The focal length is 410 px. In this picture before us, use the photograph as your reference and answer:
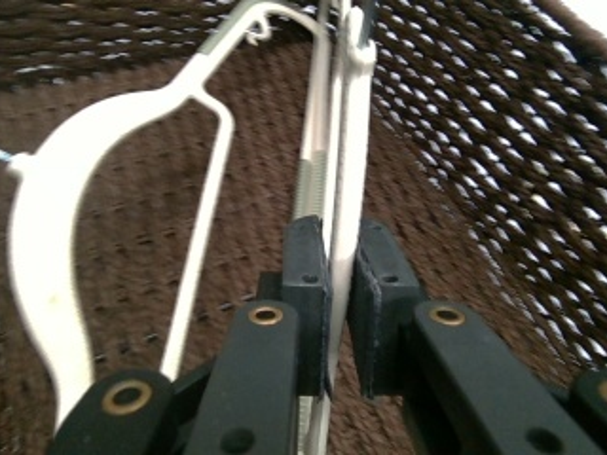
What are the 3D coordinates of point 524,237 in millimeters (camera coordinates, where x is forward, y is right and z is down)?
(218, 116, 5)

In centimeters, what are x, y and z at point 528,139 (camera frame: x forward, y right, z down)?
(19.6, 10.5, -4.2)

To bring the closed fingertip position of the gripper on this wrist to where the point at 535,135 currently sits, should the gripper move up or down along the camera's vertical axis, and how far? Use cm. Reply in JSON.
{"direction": "up", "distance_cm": 5.0}

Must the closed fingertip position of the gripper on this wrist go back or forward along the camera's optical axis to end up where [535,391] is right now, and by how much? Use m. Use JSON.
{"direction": "back", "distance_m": 0.061}

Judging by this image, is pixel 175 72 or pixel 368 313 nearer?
pixel 368 313

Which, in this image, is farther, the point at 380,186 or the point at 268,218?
the point at 380,186

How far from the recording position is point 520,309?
0.755ft

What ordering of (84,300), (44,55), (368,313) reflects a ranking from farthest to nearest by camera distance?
1. (44,55)
2. (84,300)
3. (368,313)

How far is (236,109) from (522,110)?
6.47 inches

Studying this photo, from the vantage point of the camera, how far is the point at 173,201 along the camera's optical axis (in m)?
0.23

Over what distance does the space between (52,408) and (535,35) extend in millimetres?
261

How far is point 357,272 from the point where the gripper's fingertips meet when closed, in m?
0.03

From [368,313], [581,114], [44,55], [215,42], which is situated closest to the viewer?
[368,313]

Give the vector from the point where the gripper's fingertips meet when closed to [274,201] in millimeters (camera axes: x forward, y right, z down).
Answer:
(125, -23, -22)

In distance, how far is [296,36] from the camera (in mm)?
312

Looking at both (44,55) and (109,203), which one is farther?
(44,55)

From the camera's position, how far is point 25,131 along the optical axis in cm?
23.5

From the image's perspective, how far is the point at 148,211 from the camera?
0.734ft

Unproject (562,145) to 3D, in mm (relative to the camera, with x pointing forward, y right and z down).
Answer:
(181, 112, -36)

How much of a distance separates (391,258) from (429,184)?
188mm

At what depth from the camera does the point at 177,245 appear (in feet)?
0.71

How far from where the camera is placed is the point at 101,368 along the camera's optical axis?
18.4 cm

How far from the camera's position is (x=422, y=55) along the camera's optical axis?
0.24 meters

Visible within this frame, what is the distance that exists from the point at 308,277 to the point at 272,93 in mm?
222

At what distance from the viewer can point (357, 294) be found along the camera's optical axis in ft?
0.28

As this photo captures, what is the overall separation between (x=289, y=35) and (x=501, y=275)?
0.740ft

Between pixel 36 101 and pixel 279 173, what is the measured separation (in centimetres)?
15.6
